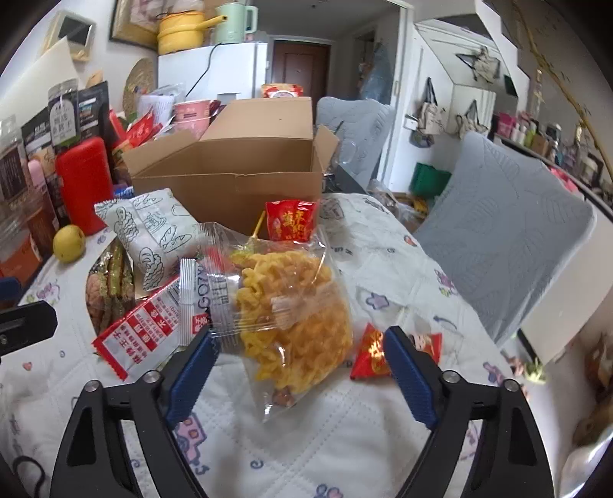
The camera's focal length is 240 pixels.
proximity winner the spot at (429, 176) vs the spot at (441, 271) = the spot at (441, 271)
proximity winner the spot at (239, 96) vs the spot at (328, 364) = the spot at (328, 364)
proximity winner the spot at (382, 291) vs the spot at (290, 299) = the spot at (290, 299)
estimated 3D distance, the spot at (328, 364) to the spot at (441, 271) = 220 mm
distance between the spot at (429, 176) and the spot at (290, 299) = 2195 mm
depth to the spot at (438, 355) = 152 mm
